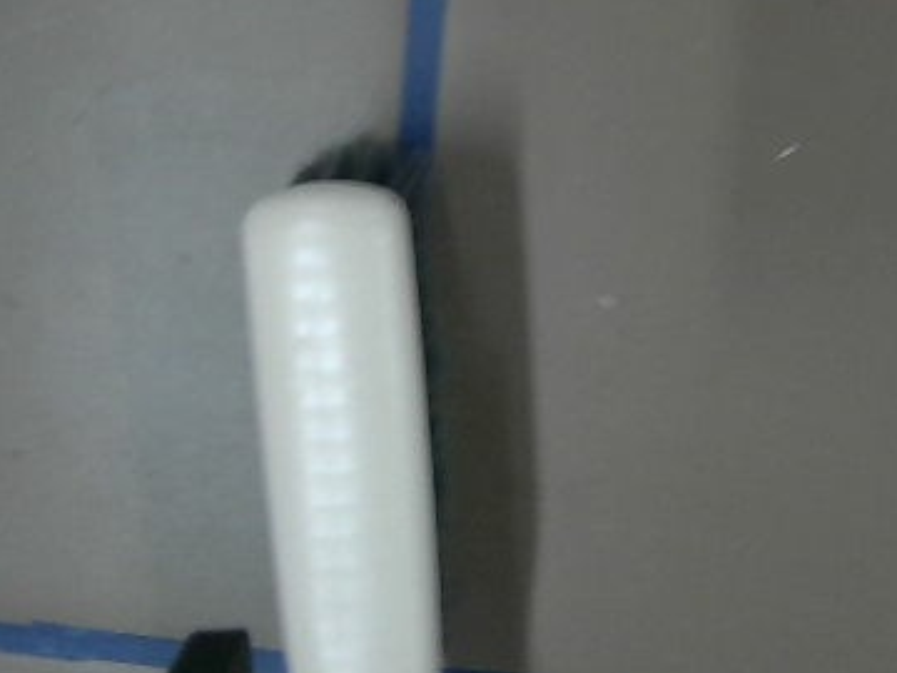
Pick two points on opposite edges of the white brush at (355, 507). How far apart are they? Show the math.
Real size ~ 3.9 cm
Edge pixels: (269, 515), (433, 500)
Size in pixels = sqrt((433 - 269)**2 + (515 - 500)**2) = 165 px
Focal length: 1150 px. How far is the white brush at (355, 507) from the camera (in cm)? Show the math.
Distance = focal length * real size / size in pixels = 1150 * 3.9 / 165 = 27.2 cm
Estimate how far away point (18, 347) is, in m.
0.33
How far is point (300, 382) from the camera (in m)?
0.26
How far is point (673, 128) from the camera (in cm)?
30.6
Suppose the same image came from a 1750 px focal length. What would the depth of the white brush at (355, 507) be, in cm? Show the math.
Distance = focal length * real size / size in pixels = 1750 * 3.9 / 165 = 41.4 cm
